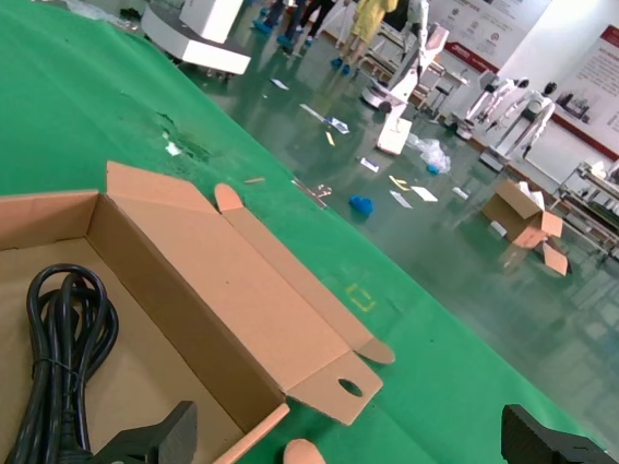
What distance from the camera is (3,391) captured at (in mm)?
264

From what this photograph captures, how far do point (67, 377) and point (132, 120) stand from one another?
1.434 feet

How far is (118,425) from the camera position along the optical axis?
28.3cm

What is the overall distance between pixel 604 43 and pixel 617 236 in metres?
2.835

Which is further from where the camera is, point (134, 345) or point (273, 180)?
point (273, 180)

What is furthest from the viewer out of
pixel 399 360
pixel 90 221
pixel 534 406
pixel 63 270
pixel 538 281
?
pixel 538 281

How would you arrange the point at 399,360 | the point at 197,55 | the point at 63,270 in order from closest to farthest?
the point at 63,270 < the point at 399,360 < the point at 197,55

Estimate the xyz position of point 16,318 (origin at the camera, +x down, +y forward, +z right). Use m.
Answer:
(0.060, 0.303, -0.204)

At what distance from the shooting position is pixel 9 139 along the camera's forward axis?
44.3 cm

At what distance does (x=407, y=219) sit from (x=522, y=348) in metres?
1.146

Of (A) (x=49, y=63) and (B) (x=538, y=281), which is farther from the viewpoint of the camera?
(B) (x=538, y=281)

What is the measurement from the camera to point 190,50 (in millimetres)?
2838

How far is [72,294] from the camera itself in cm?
32.4

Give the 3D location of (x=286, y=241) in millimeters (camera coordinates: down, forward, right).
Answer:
(13, 568, -30)

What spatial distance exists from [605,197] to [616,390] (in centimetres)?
418.9

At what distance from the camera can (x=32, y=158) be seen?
43.9 centimetres

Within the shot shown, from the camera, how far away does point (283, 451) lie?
32.7 cm

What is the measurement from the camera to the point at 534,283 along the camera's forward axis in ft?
12.025

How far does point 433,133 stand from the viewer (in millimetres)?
6292

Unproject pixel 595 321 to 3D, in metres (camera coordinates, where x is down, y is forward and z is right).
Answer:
(0.812, 3.754, 2.592)

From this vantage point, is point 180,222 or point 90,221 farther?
point 180,222

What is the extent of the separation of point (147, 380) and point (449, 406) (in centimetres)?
32.4

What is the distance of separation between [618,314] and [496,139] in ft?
11.784
